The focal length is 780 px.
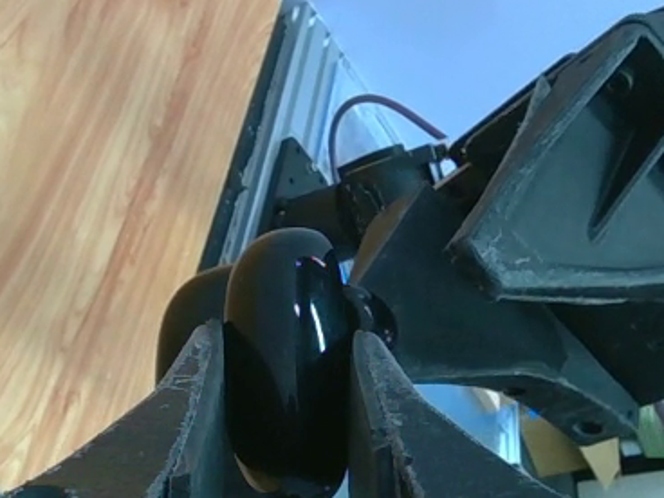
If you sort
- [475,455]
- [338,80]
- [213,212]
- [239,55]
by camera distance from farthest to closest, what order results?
[338,80] > [239,55] > [213,212] > [475,455]

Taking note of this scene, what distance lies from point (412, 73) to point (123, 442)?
2.751 ft

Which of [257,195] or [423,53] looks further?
[423,53]

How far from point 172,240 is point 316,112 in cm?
29.9

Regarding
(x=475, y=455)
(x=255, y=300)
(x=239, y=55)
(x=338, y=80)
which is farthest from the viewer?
(x=338, y=80)

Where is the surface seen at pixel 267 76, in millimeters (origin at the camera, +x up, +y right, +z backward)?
(160, -60, -725)

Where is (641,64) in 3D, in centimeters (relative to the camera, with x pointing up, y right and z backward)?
(4.3, 7.1, -18.2)

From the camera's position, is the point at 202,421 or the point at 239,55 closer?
the point at 202,421

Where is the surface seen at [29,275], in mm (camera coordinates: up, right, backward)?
(-14, -161, -409)

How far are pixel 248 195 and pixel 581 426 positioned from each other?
414 mm

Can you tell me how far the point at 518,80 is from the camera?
880mm

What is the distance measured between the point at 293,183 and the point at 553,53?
14.32 inches

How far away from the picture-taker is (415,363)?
189 millimetres

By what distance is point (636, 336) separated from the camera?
9.11 inches

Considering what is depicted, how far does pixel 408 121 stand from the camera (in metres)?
0.936

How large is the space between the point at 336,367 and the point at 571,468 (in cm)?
387.3

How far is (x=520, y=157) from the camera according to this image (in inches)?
6.15

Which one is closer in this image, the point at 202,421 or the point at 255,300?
the point at 202,421

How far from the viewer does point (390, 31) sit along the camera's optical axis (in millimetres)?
852

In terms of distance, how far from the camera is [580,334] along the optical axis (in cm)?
23.7

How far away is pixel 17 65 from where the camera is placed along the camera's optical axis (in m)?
0.441

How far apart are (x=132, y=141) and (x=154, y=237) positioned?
66mm

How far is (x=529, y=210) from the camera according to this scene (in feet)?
0.497
